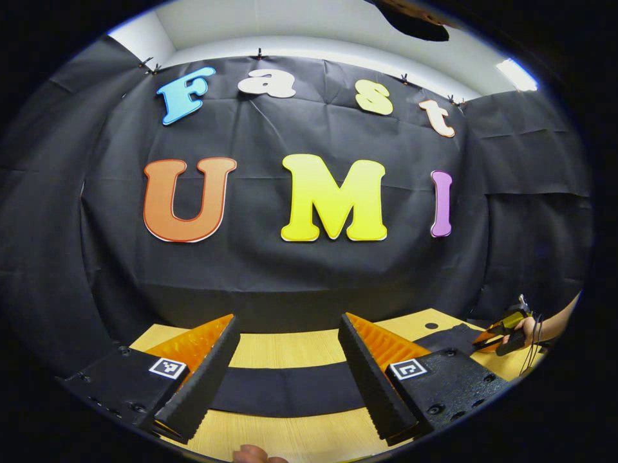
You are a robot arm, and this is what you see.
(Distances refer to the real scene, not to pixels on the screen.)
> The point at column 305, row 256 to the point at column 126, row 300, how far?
~667 mm
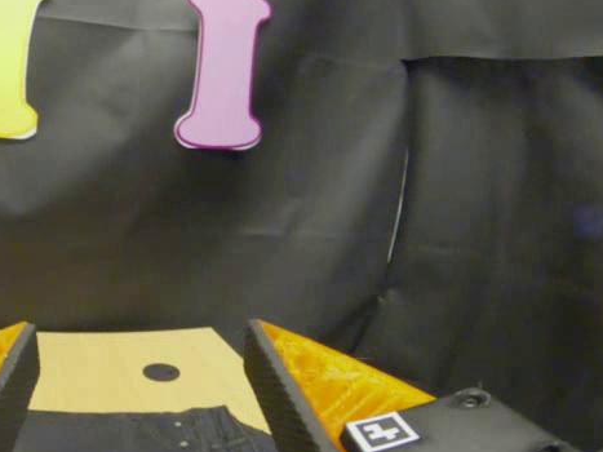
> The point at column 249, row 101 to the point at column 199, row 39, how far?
~150 mm
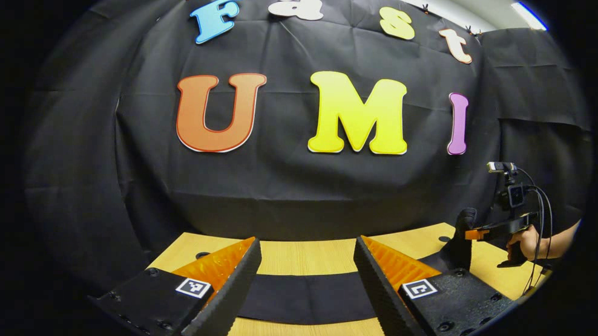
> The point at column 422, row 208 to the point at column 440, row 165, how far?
~208 mm
